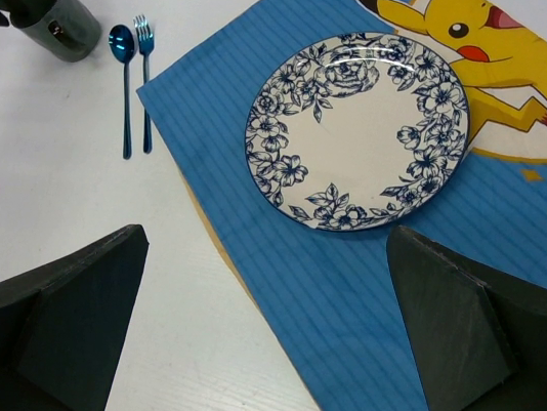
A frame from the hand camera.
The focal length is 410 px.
If the camera pans left, does the floral plate at <356, 130> leave the frame earlier or later than whatever is at the centre right now?
a. later
b. earlier

b.

If a grasp were aimed at the exact centre of this view, on which side of the floral plate at <356, 130> would the gripper close, right or left?
a. left
b. right

a.

